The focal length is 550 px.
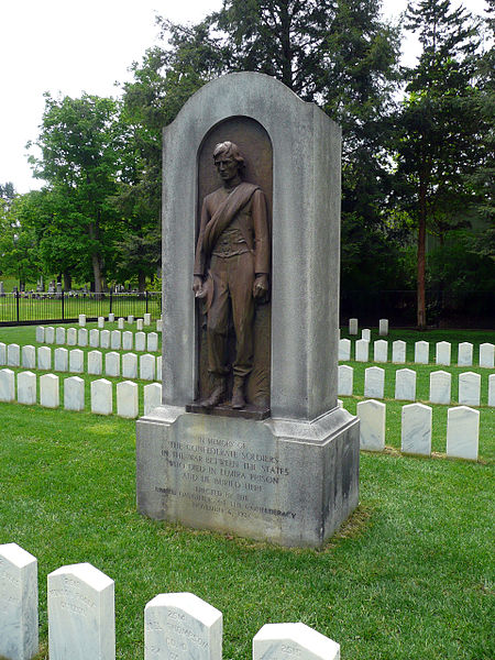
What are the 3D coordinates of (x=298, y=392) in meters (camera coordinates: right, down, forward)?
(0.42, 0.50, 4.49)

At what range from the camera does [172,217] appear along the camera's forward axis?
5.02 meters

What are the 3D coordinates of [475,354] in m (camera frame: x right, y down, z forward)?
(7.54, 0.82, 18.28)

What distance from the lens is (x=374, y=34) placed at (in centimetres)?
2019

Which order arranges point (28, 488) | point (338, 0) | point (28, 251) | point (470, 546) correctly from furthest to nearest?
point (28, 251) > point (338, 0) > point (28, 488) > point (470, 546)

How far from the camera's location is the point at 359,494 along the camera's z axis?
213 inches

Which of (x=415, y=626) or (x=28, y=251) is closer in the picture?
(x=415, y=626)

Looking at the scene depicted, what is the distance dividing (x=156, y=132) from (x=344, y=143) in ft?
28.6

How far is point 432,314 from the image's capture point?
25922 millimetres

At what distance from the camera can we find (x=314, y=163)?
4340mm

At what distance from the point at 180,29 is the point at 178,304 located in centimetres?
1958

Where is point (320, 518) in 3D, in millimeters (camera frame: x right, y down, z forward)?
(564, 1455, 4270)

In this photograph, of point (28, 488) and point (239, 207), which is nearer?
point (239, 207)

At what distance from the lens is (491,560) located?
13.5 ft

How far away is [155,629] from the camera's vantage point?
222 cm

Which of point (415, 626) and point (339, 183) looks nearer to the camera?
point (415, 626)

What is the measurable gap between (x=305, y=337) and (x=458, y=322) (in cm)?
2306

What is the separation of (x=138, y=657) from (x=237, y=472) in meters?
1.76

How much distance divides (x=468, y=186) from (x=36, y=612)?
78.3ft

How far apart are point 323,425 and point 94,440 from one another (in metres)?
4.03

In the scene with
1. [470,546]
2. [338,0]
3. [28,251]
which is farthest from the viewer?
[28,251]

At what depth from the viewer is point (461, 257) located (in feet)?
82.2

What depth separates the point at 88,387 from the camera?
1140 cm
